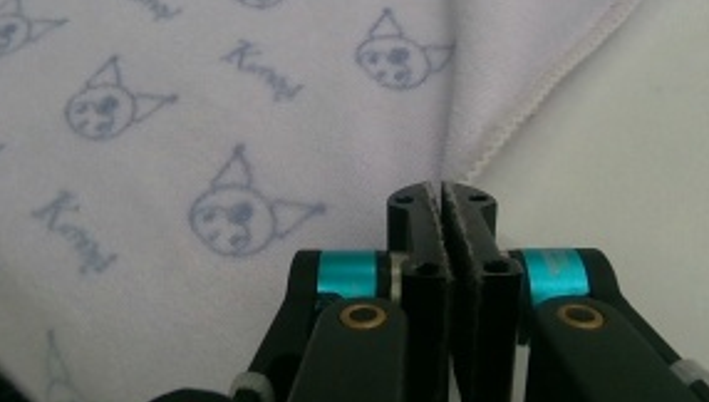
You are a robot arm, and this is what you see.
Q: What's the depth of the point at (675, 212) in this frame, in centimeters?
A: 11.2cm.
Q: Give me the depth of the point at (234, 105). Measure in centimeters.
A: 13.7cm.
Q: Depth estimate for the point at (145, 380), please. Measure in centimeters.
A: 9.8cm.
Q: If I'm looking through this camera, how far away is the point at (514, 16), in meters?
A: 0.137m.
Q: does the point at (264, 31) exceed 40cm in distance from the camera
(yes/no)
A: No.
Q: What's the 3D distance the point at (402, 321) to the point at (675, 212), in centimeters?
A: 7.7cm.
